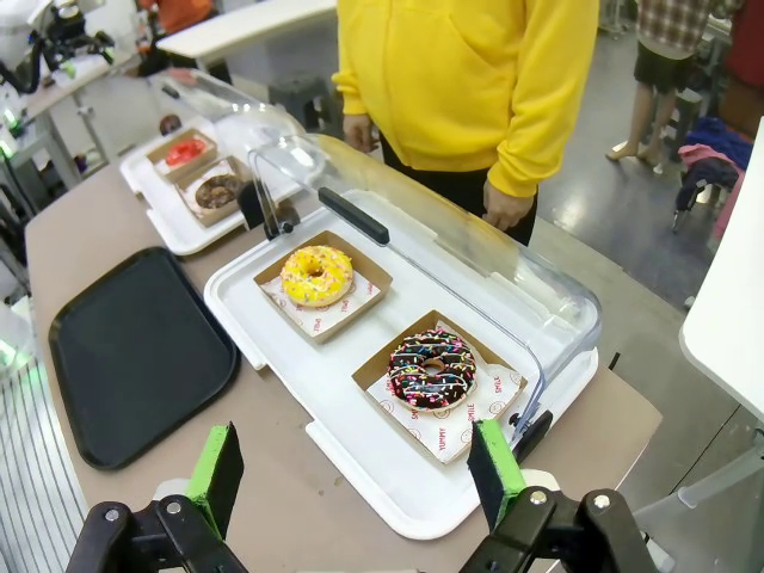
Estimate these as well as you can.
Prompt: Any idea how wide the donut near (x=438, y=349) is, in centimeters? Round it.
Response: Maybe 9 centimeters.

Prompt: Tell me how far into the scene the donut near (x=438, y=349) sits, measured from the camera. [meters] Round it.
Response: 0.46 meters from the camera.

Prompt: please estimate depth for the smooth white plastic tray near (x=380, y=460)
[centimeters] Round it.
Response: Roughly 42 centimeters.

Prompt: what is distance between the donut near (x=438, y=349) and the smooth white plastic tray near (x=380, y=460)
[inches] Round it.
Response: It comes to 5 inches.

